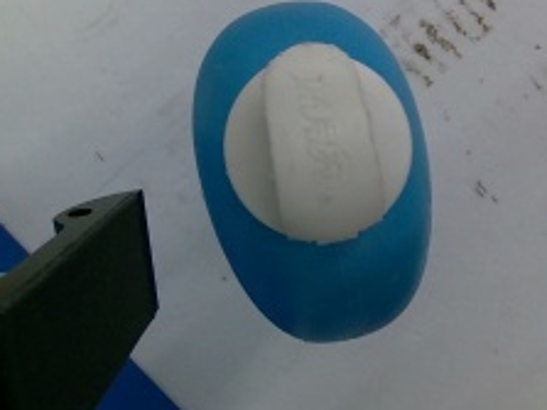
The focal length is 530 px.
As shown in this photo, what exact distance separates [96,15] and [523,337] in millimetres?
283

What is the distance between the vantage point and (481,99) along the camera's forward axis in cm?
27.4

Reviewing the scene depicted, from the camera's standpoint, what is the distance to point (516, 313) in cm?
28.2

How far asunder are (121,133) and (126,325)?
0.653 feet

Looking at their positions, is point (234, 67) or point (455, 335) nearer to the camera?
point (234, 67)

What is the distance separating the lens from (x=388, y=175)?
0.090 metres

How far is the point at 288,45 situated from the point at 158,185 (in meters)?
0.192

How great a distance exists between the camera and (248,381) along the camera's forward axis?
0.950 feet

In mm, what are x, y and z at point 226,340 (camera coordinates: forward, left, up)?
(289, 23, -71)

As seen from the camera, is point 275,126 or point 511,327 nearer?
point 275,126

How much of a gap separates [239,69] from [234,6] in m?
0.186

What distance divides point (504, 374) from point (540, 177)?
112 mm

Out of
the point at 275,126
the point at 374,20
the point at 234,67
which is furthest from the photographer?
the point at 374,20

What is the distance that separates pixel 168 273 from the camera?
287 mm

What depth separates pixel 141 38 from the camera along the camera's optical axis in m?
0.280

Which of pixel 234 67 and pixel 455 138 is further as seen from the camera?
pixel 455 138

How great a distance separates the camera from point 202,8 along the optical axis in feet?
0.911

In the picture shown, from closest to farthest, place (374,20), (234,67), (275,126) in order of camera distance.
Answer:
(275,126) < (234,67) < (374,20)

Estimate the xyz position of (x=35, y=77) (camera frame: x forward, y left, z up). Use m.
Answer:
(0.283, 0.117, 0.064)

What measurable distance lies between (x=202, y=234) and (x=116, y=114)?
7.4 centimetres

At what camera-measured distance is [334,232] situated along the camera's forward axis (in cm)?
9.4

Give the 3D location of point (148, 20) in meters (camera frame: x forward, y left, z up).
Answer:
(0.279, 0.062, 0.093)

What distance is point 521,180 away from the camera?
27.6 cm
